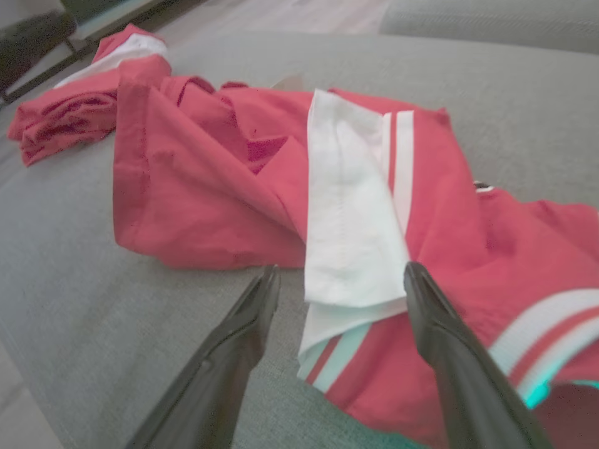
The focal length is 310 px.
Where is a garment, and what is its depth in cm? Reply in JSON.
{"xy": [68, 118], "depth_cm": 31.1}
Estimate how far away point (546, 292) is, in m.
0.100
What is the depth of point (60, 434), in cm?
18.0
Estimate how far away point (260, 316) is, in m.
0.086
